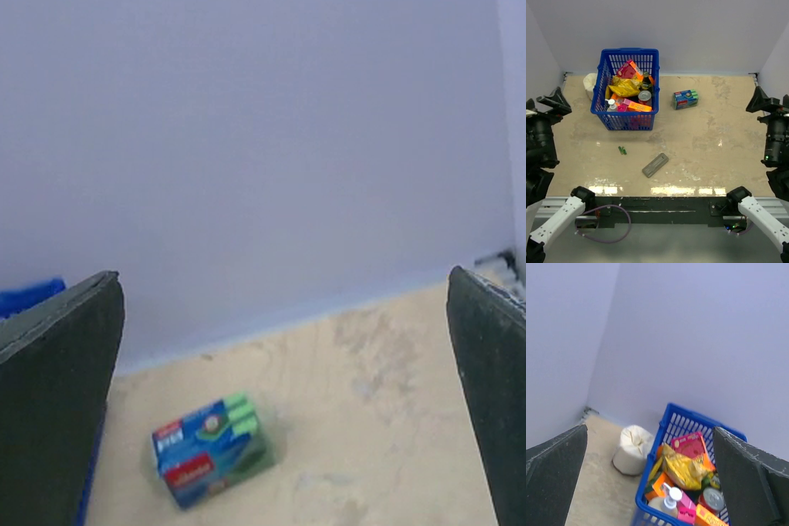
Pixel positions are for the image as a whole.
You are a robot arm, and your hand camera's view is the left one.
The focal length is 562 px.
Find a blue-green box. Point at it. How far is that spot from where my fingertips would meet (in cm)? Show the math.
Where the fingertips would meet: at (282, 282), depth ≈ 14.9 cm
Blue-green box: at (212, 450), depth ≈ 59.7 cm
Forward = object depth − fingertip depth = 59.7 − 14.9 = 44.8 cm
Right of the fingertips ≈ -7.8 cm
Down from the fingertips ≈ 23.6 cm
Total distance = √(forward² + right² + down²) = √(44.8² + (-7.8)² + 23.6²) = 51.2 cm
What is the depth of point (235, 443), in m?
0.604
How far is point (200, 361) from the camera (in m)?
0.820
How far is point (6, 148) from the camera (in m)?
0.689
